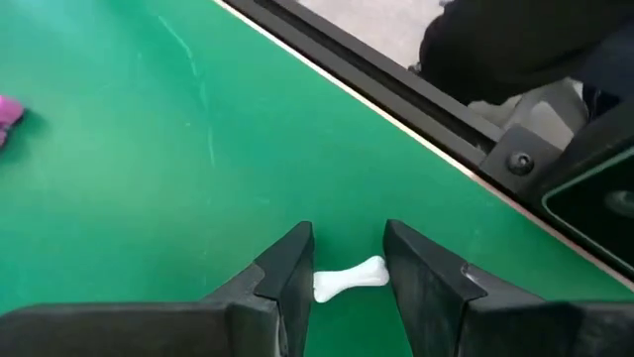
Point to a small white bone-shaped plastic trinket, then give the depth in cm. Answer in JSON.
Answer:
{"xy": [352, 281], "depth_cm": 10.2}

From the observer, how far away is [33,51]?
0.157 m

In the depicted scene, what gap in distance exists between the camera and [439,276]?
6.8cm

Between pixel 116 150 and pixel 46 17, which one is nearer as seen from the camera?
pixel 116 150

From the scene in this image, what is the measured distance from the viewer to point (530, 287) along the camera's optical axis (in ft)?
0.338

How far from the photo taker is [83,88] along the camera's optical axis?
0.147 m

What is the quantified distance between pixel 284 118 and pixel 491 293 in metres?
0.098

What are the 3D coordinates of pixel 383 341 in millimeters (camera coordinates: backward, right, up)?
(-103, 21, -51)

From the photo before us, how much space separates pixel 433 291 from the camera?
7.0 cm

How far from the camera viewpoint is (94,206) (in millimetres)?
127

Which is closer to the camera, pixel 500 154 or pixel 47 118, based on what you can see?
pixel 500 154

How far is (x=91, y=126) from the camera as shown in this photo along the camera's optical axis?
0.140 m

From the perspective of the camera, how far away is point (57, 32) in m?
0.160

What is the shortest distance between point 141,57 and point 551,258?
187 mm

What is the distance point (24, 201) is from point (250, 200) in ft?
0.314

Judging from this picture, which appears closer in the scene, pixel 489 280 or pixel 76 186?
pixel 489 280

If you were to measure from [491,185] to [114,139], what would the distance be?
6.05 inches

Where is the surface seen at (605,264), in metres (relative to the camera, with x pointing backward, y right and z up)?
(-0.103, 0.093, -0.027)
